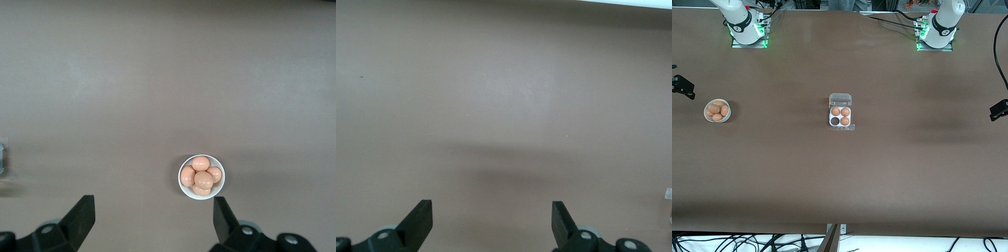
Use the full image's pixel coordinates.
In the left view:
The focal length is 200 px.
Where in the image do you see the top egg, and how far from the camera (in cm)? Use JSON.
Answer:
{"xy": [203, 180], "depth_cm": 49.5}

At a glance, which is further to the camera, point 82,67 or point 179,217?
point 179,217

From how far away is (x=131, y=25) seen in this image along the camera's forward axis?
0.520m

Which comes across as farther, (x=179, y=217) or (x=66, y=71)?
(x=179, y=217)

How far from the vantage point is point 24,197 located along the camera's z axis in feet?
1.860

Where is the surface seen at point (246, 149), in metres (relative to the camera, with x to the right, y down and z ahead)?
(0.209, 0.062, 0.553)

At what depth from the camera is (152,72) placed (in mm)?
532

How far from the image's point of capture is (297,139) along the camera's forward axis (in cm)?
55.1

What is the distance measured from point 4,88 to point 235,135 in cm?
63.1

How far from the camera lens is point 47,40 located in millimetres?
523

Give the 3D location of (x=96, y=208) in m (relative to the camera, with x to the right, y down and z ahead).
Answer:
(-0.206, 0.230, 0.570)

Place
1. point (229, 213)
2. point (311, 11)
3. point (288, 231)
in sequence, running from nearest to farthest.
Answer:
1. point (229, 213)
2. point (311, 11)
3. point (288, 231)

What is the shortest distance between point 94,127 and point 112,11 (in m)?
0.304

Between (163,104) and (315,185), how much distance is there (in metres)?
0.482

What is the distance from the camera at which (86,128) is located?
0.547 metres

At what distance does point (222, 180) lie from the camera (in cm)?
52.2

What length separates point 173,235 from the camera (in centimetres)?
57.9

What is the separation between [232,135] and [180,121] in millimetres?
147
